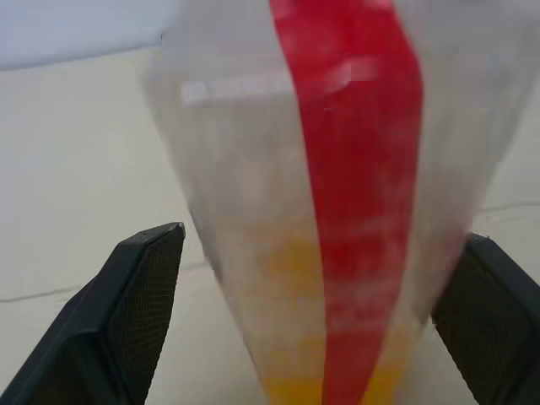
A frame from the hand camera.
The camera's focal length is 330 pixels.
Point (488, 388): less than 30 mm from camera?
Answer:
no
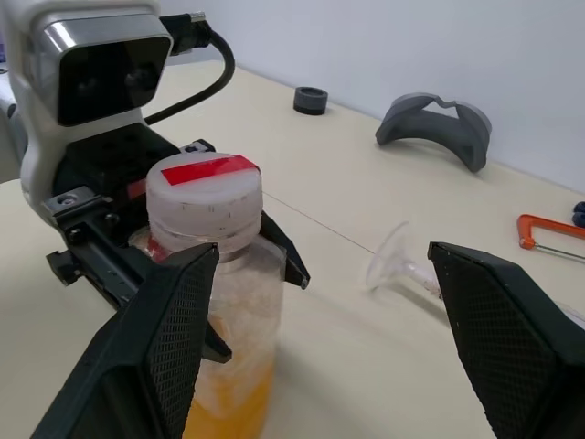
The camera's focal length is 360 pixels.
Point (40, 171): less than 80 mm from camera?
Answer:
no
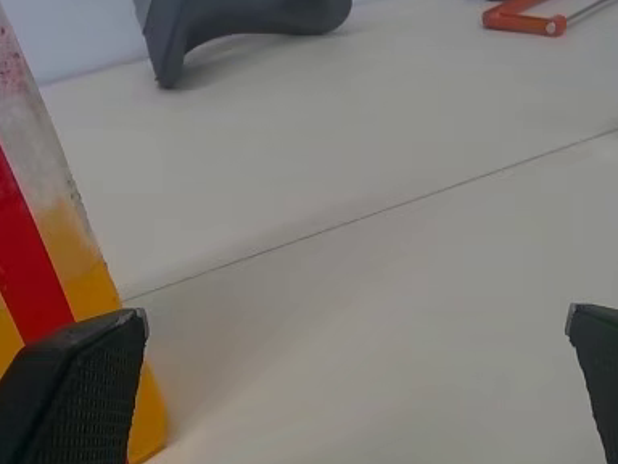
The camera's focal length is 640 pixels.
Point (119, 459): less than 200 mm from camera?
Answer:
yes
